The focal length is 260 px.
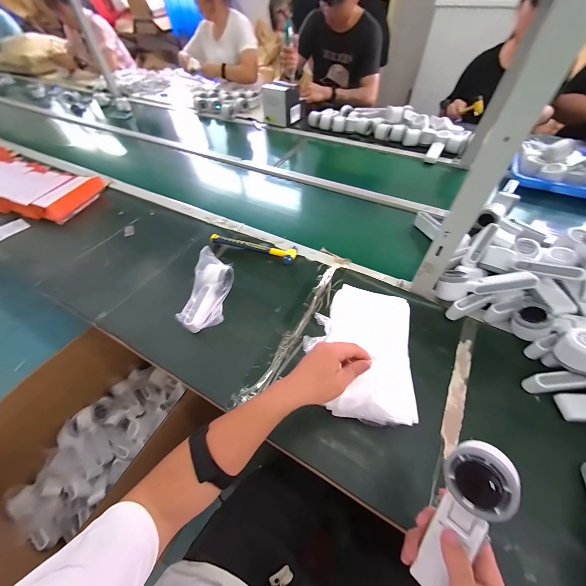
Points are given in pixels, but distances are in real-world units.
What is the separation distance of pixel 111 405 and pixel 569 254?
1264 millimetres

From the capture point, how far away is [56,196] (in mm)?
815

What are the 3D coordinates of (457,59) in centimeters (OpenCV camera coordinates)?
(105.1, -149.1, 163.5)

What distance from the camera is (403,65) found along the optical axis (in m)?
2.113

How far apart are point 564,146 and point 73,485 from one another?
1702 millimetres

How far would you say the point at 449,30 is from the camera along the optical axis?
1591 millimetres

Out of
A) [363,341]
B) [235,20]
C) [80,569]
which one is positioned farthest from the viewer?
[235,20]

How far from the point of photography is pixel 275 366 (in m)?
0.499

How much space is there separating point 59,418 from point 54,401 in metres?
0.079

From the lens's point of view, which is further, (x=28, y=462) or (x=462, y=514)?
(x=28, y=462)

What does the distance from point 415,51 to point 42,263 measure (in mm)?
2811

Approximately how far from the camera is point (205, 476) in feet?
1.003

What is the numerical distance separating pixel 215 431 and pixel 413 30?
288.3 cm

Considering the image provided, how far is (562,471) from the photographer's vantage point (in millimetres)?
399

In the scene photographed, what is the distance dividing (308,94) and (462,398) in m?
1.428

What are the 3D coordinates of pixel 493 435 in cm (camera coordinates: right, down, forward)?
(38.0, 26.8, 48.3)

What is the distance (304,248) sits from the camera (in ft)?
2.337

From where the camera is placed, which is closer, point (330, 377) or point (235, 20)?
point (330, 377)

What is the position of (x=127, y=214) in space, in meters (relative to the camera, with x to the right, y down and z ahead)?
(-0.532, -0.253, 0.824)

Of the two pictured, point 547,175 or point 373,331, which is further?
point 547,175

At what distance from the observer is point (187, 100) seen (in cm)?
165.6

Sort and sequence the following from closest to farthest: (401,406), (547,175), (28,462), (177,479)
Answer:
(177,479) → (401,406) → (28,462) → (547,175)

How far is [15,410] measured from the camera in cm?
64.7
